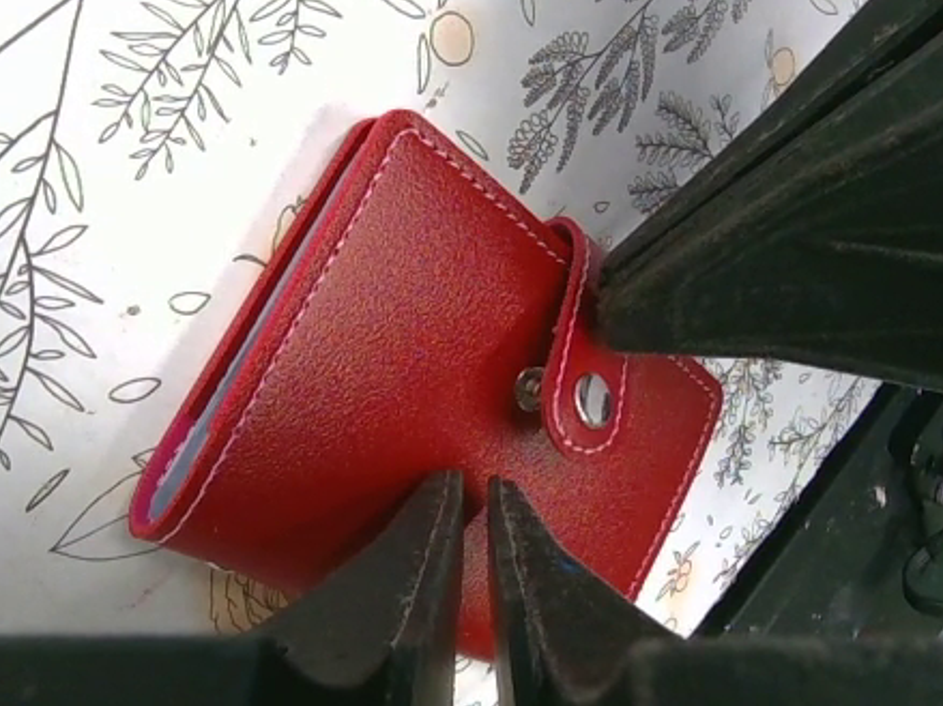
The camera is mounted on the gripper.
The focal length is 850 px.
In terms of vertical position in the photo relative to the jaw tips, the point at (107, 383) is further up.
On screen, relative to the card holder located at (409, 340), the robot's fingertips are lower.
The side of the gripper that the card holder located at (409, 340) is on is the left.
